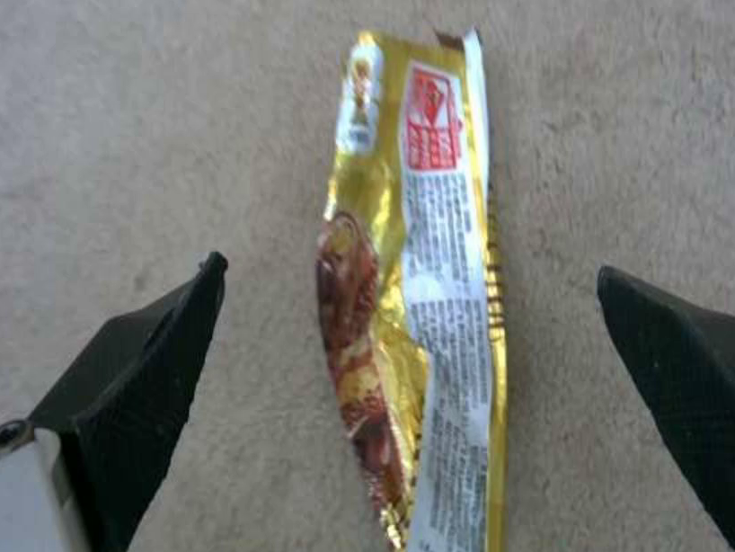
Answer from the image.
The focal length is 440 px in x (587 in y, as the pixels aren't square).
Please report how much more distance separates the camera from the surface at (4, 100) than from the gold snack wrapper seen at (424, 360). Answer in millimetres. About 86 millimetres
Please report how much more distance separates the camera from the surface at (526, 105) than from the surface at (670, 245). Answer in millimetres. About 27 millimetres
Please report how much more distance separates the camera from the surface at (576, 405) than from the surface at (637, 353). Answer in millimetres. About 60 millimetres
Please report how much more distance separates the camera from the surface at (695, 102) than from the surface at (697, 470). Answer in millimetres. About 106 millimetres
